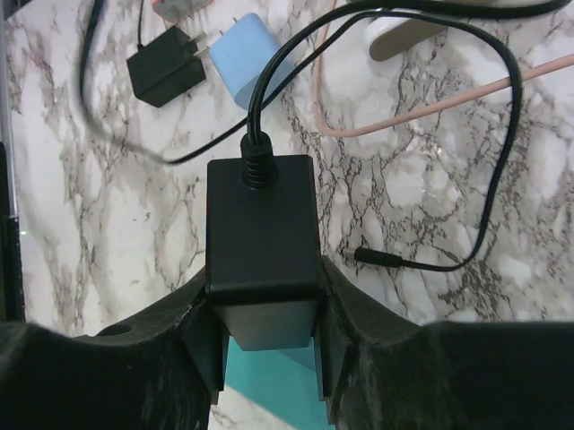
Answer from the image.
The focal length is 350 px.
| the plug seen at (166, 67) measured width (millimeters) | 55 |
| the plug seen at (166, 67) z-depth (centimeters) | 24.6 |
